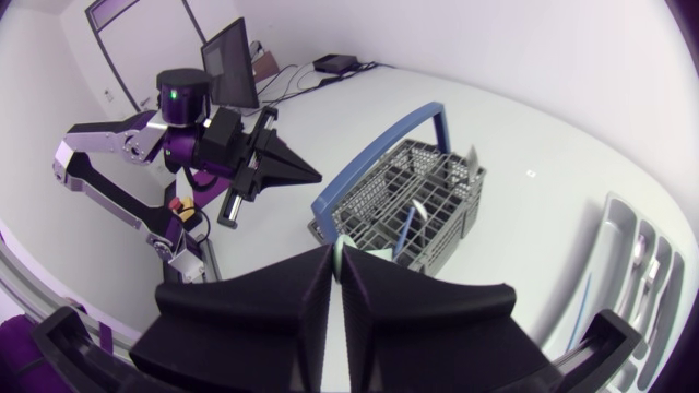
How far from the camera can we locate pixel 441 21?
60.6 cm

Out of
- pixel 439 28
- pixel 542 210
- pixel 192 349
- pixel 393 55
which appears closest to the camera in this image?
pixel 192 349

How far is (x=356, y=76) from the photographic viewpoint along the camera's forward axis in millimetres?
978

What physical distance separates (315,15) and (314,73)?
0.344 meters

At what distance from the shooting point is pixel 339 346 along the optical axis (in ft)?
1.005

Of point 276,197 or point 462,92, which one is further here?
point 462,92

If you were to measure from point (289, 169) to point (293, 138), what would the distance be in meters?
0.505

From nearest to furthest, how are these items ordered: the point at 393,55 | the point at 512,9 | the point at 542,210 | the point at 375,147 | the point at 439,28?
the point at 375,147 < the point at 542,210 < the point at 512,9 < the point at 439,28 < the point at 393,55

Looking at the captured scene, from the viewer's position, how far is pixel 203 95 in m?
0.234

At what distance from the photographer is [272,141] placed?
0.927 feet

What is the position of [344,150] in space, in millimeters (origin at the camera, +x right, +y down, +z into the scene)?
(13, -87, 633)

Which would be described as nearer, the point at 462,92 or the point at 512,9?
the point at 512,9

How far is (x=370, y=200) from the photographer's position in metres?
0.338

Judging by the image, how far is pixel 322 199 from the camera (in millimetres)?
226

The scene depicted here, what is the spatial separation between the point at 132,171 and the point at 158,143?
2.466 metres

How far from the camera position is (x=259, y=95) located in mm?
1243

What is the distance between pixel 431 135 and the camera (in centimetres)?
56.6

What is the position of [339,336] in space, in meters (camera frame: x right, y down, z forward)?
(-0.001, 0.225, 0.317)

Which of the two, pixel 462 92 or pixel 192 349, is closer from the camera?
pixel 192 349

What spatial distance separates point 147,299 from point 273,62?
2.241 m

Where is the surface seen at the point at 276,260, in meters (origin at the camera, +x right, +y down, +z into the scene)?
(-0.121, 0.147, 0.453)

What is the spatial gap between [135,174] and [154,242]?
2.326m

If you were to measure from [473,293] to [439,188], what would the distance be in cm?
28.6
